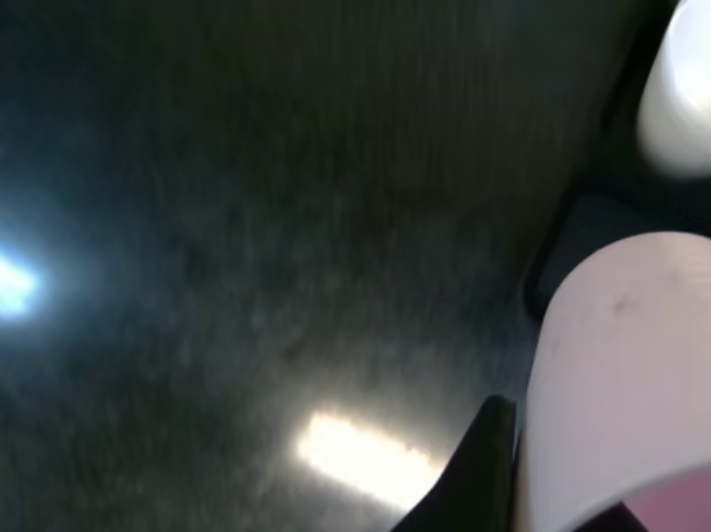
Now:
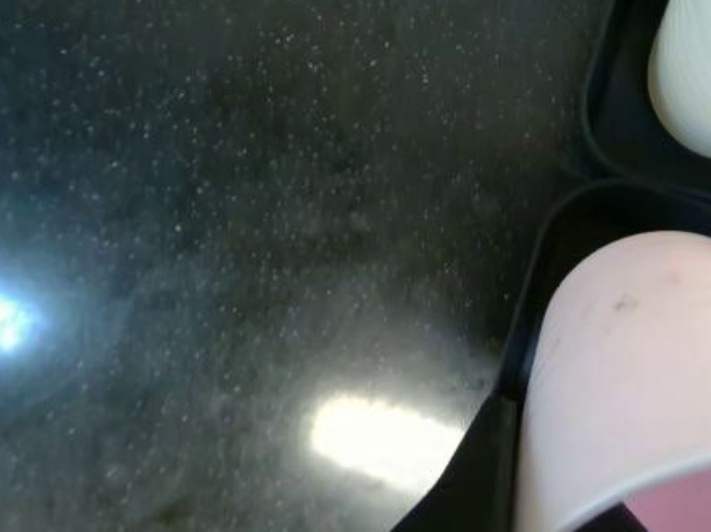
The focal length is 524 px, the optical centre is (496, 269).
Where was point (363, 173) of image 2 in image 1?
[441, 174]
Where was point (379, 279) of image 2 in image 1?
[441, 239]
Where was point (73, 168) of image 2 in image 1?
[268, 146]
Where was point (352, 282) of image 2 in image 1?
[424, 238]
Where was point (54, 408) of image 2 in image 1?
[229, 288]
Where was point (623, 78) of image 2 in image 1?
[605, 141]
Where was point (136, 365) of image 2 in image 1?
[284, 268]
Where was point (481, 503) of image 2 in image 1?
on the gripper
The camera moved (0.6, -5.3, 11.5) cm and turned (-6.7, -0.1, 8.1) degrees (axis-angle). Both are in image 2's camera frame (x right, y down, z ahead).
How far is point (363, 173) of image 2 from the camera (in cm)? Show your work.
In image 1: (441, 174)
Lens distortion: small
Corrected for the turn = (441, 174) rotated by (6.7, 0.1, -8.1) degrees = (423, 118)
Shift in x = 423 - 363 = 60 px
Pixels from centre = 423 - 496 = -73 px
Depth = (focal length · move right - pixels from centre · move ahead) / shift = (524 · 0.6 - (-73) · 11.5) / 60 = (314.4 - (-839.5)) / 60 = 1153.9 / 60 = 19.2 cm
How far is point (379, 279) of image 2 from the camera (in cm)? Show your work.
In image 1: (441, 239)
Lens distortion: small
Corrected for the turn = (441, 239) rotated by (6.7, 0.1, -8.1) degrees = (433, 185)
Shift in y = 185 - 279 = -94 px
Pixels from centre = 185 - 269 = -84 px
Depth = (focal length · move down - pixels from centre · move ahead) / shift = (524 · (-5.3) - (-84) · 11.5) / (-94) = (-2777.2 - (-966)) / (-94) = -1811.2 / (-94) = 19.3 cm
